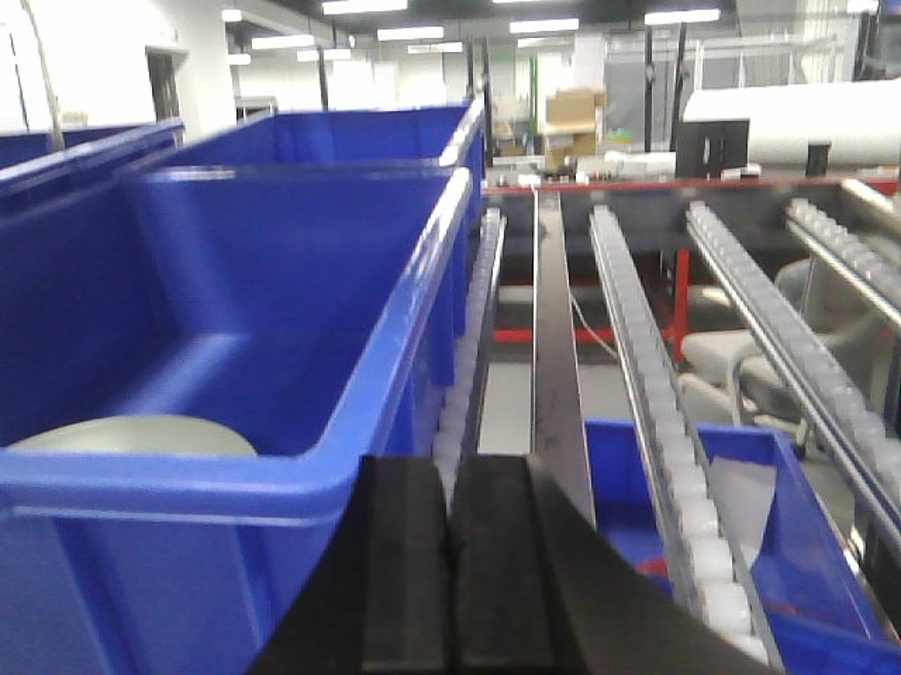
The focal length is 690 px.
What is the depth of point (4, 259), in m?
0.523
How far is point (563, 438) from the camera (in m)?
0.515
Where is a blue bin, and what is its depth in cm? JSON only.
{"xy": [213, 484], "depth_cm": 23.2}
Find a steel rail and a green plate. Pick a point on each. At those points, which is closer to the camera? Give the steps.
Steel rail: pixel (556, 353), depth ≈ 62.5 cm
Green plate: pixel (135, 436), depth ≈ 50.8 cm
Comparison: 50.8 < 62.5
Closer to the camera: green plate
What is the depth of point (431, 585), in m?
0.085
